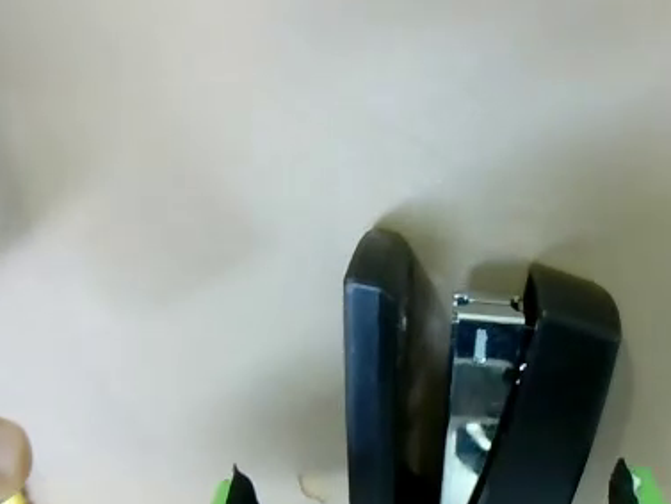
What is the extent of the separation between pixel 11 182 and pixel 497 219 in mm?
132

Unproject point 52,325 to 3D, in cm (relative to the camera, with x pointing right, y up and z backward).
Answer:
(-8.5, -2.0, -18.0)

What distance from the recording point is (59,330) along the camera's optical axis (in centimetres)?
18.0

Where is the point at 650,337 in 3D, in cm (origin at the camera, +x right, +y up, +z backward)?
(7.3, -1.9, -13.8)

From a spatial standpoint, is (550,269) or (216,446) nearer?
(550,269)

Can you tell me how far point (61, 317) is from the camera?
0.179 meters

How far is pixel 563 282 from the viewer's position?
127mm

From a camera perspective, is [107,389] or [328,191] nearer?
[328,191]

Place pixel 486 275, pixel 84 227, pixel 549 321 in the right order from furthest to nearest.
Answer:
pixel 84 227 → pixel 486 275 → pixel 549 321

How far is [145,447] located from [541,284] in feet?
0.421

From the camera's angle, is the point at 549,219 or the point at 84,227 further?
the point at 84,227

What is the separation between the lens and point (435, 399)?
0.156m

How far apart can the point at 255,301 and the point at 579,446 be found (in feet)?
0.274

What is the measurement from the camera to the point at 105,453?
19.2 cm

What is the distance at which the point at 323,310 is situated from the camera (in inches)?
6.14

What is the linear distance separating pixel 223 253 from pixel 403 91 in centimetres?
5.8

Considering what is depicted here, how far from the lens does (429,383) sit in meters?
0.154

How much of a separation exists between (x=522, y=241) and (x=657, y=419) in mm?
58

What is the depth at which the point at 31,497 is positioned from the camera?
0.695 ft

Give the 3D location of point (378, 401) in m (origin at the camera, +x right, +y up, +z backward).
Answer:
(0.008, -0.029, -0.125)

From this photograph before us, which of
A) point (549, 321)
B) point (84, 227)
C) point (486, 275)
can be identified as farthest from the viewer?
point (84, 227)

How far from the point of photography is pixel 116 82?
0.496ft

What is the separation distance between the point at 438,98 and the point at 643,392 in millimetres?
85
